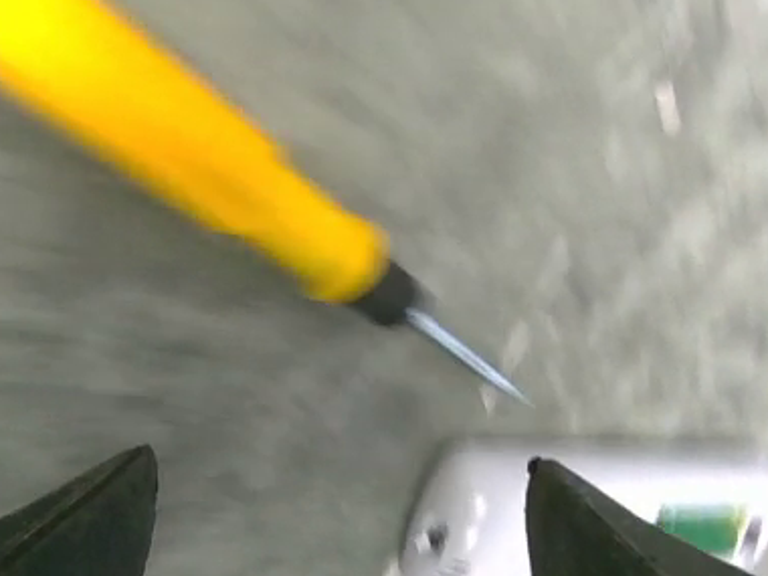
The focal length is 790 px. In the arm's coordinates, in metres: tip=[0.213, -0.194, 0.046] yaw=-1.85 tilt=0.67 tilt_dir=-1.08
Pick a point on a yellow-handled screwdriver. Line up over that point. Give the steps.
Yellow-handled screwdriver: pixel (7, 9)
Spot straight below the gripper: (266, 396)
Offset right in the image ~ -0.043 m
Offset up in the image ~ 0.079 m
Image right, in the arm's axes = (cos(yaw), sin(yaw)) = (cos(-1.85), sin(-1.85)) = (-0.276, -0.961)
Image up, in the arm's axes = (-sin(yaw), cos(yaw)) = (0.961, -0.276)
Move = offset right * image right + offset up * image up = -0.043 * (-0.276, -0.961) + 0.079 * (0.961, -0.276) = (0.088, 0.020) m
New position = tip + move = (0.213, -0.194) + (0.088, 0.020) = (0.301, -0.174) m
Length of the move = sqrt(0.088**2 + 0.020**2) = 0.090 m
Lined up to begin with (within 0.02 m)? 0.090 >= 0.02, so no
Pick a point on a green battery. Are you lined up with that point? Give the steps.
Green battery: pixel (708, 528)
Spot straight below the gripper: (266, 396)
Offset right in the image ~ 0.144 m
Offset up in the image ~ -0.073 m
Image right, in the arm's axes = (cos(yaw), sin(yaw)) = (cos(-1.85), sin(-1.85)) = (-0.276, -0.961)
Image up, in the arm's axes = (-sin(yaw), cos(yaw)) = (0.961, -0.276)
Move = offset right * image right + offset up * image up = 0.144 * (-0.276, -0.961) + (-0.073) * (0.961, -0.276) = (-0.110, -0.118) m
New position = tip + move = (0.213, -0.194) + (-0.110, -0.118) = (0.103, -0.312) m
Length of the move = sqrt((-0.110)**2 + (-0.118)**2) = 0.161 m
Lined up (within 0.02 m)? 0.161 >= 0.02, so no
